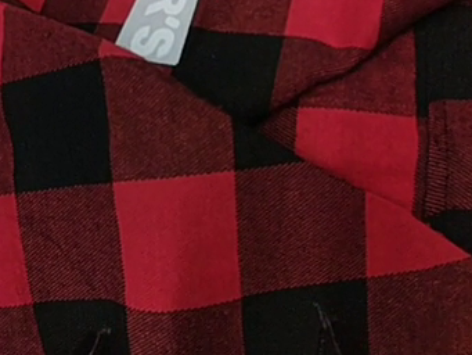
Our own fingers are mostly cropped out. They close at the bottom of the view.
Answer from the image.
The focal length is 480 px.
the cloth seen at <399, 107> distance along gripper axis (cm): 7.1
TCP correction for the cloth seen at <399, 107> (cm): 6.6 to the right / 2.4 up
